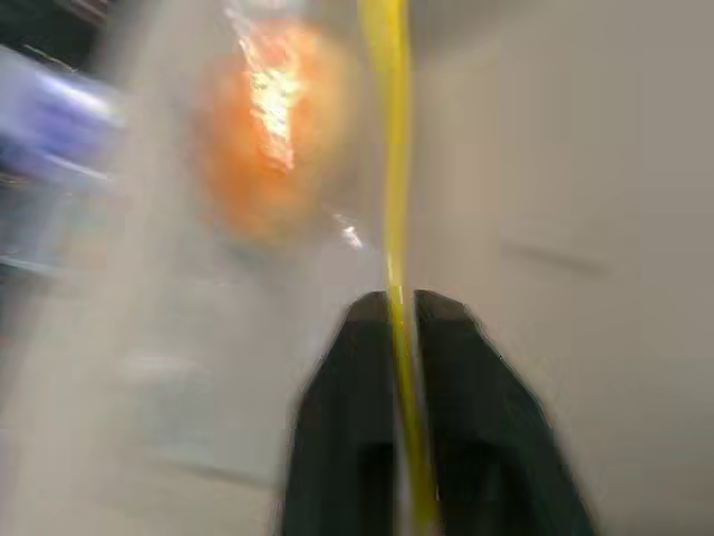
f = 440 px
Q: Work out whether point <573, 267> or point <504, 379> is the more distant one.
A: Point <573, 267>.
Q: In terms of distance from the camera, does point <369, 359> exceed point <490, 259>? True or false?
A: False.
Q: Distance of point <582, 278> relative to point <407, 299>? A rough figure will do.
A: 4 centimetres.
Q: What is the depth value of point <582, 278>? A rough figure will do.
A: 10 centimetres.
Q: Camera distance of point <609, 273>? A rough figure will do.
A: 10 centimetres.
